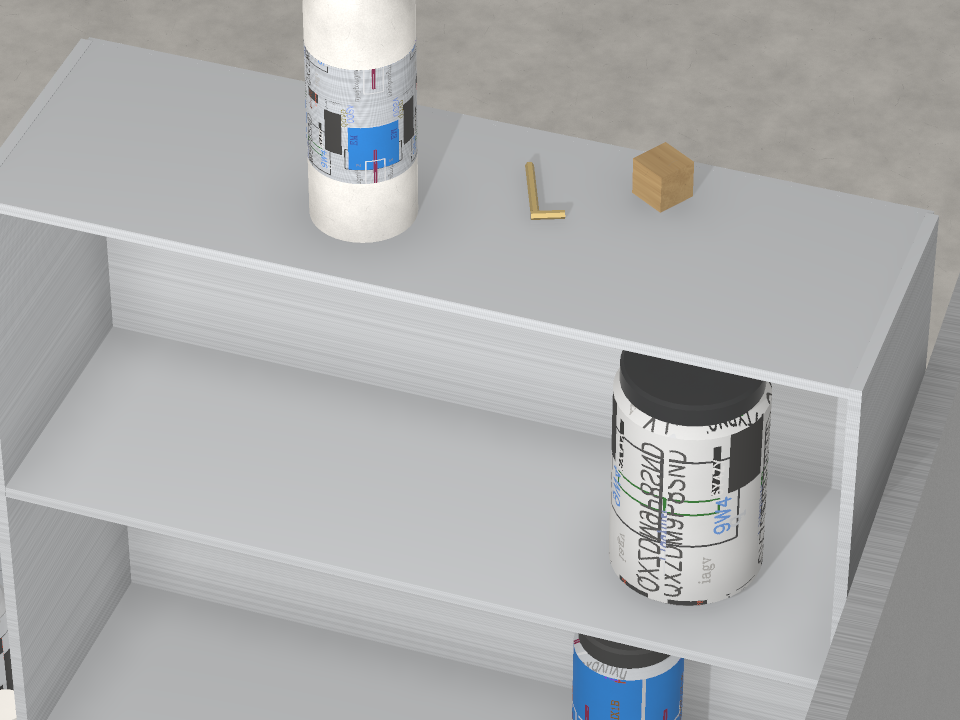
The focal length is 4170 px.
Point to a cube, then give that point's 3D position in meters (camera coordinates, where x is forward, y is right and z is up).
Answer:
[663,177], at (2.278, 0.100, 0.100)

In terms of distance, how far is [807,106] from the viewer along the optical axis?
16.380 ft

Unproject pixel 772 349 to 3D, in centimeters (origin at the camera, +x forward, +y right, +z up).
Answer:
(220.1, 15.4, 0.6)

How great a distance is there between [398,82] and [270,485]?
1.066ft

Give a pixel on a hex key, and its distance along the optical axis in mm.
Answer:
[534, 198], 2296 mm

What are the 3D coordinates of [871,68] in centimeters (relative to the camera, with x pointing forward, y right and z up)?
(505.3, 47.5, 35.3)

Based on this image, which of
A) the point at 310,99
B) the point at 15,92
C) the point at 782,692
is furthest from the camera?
the point at 15,92

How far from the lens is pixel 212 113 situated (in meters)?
2.365

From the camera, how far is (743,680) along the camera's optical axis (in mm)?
2556

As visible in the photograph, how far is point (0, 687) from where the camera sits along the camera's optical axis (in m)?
2.828

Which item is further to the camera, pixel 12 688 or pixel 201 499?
pixel 12 688

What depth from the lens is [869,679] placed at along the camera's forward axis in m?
2.186

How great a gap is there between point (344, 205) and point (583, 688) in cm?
39.5

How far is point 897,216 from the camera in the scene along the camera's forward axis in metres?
2.290

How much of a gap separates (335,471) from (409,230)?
0.221 meters

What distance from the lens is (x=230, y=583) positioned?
2657mm

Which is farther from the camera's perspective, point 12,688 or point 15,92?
point 15,92

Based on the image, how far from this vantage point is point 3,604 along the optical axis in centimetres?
279.9

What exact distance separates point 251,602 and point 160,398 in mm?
213
